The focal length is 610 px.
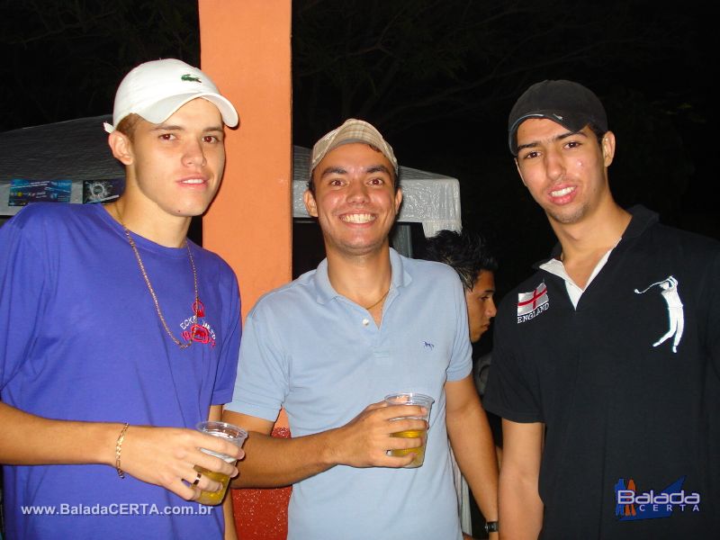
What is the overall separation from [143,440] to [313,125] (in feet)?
35.9

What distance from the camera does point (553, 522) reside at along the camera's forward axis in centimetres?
211

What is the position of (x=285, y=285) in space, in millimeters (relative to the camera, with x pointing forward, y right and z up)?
(2404, -295, -63)

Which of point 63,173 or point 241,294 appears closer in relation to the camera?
point 241,294

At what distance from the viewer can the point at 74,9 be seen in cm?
931

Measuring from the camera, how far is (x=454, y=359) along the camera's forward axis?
7.94 ft

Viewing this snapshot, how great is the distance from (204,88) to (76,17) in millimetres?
9261

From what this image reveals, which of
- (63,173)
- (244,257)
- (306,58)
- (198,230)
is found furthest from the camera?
(306,58)

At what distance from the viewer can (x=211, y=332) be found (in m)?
2.12

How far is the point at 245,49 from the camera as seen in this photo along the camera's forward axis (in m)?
2.82

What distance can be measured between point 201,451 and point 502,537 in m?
1.34

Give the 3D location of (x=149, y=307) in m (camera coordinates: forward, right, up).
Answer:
(1.96, -0.68, -0.12)

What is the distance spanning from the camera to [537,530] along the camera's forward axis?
2.36m

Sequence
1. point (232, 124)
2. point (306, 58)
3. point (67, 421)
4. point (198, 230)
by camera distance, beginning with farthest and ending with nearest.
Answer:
1. point (306, 58)
2. point (198, 230)
3. point (232, 124)
4. point (67, 421)

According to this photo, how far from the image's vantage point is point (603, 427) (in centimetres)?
199

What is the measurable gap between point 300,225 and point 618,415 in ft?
16.7

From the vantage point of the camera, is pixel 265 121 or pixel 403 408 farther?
pixel 265 121

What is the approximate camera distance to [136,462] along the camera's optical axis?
66.6 inches

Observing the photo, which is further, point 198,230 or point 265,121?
point 198,230

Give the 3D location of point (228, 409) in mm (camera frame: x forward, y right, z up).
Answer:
(2252, -490, -517)

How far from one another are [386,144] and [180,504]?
1.55 m

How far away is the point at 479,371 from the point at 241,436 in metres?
2.57

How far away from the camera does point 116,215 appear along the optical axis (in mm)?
2084
